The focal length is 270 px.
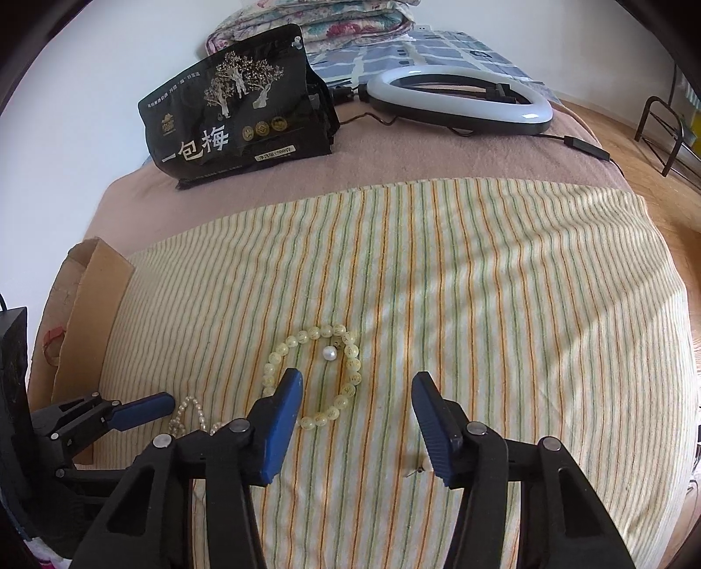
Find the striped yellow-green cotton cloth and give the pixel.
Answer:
(503, 285)

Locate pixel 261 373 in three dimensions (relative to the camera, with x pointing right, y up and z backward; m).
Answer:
(-0.057, -0.043, -0.157)

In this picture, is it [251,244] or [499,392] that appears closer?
[499,392]

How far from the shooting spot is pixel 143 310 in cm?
20.8

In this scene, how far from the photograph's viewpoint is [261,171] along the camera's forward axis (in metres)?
0.26

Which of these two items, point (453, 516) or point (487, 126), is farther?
point (487, 126)

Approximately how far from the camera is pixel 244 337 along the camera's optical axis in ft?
0.56

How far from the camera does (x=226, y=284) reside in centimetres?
19.4

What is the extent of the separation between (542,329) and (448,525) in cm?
12.3

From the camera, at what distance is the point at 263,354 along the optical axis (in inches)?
6.39

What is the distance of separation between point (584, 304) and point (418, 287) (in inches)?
4.57

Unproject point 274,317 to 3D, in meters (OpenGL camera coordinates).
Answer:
(-0.052, -0.009, -0.172)

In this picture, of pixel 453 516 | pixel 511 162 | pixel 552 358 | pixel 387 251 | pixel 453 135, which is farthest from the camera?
pixel 453 135

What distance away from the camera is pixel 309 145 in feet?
0.78

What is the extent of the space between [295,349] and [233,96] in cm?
25.8

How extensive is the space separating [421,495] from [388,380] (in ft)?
0.22

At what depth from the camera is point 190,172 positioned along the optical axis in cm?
26.6

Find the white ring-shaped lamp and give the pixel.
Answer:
(460, 94)

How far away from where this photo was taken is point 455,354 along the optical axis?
13.8 cm
